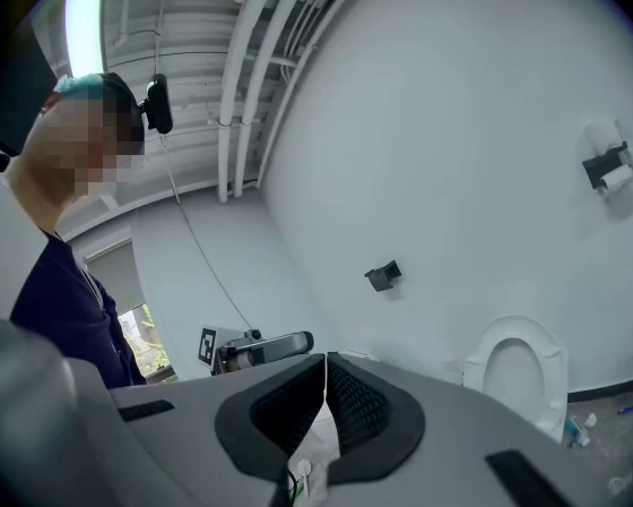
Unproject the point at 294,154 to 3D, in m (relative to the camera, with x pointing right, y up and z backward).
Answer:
(-0.182, 0.797, -1.289)

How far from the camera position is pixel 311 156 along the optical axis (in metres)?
1.148

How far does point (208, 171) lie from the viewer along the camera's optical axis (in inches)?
63.69

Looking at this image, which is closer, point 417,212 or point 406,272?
point 417,212

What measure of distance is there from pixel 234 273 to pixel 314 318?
0.944 meters

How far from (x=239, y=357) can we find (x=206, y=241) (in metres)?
1.725

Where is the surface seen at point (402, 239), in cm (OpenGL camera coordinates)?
(44.1, 7.8, -81.4)

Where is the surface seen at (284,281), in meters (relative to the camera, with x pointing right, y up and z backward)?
(-0.340, -0.288, -1.762)

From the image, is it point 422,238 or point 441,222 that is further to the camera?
point 422,238

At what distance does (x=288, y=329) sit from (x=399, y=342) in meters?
1.050

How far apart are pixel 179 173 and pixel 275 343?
2.095 m

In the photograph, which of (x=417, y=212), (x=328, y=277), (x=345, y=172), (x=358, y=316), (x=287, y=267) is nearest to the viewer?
(x=417, y=212)

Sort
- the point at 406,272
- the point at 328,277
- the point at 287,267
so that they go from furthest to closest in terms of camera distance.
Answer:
the point at 287,267 → the point at 328,277 → the point at 406,272

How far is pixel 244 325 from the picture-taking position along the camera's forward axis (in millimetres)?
1449

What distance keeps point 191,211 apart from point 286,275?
49.34 inches

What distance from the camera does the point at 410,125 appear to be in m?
0.599

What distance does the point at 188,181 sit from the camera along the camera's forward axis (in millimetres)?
1488

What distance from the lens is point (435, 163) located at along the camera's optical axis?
0.580m

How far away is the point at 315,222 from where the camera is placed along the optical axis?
1347 millimetres

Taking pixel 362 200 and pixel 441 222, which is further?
pixel 362 200

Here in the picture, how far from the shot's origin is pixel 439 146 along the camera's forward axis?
544mm

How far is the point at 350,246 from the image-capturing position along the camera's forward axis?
112.6 centimetres

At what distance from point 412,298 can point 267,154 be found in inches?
67.08
